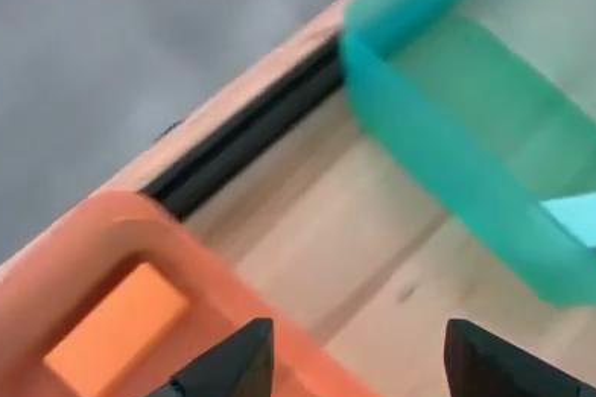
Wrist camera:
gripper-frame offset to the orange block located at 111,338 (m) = left: 0.10, down: 0.05, forward: 0.10
